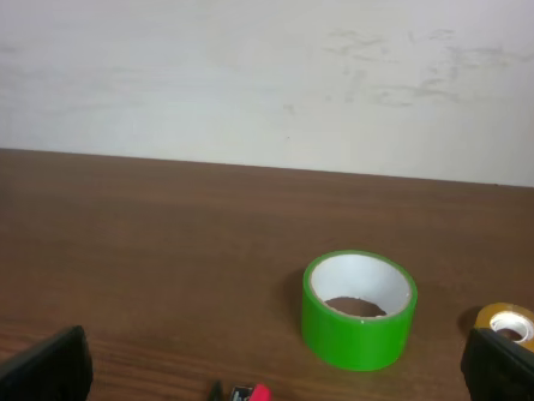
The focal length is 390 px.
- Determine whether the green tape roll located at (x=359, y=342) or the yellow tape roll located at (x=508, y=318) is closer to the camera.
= green tape roll
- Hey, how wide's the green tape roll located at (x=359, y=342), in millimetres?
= 83
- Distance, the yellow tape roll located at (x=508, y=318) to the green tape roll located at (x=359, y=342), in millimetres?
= 141
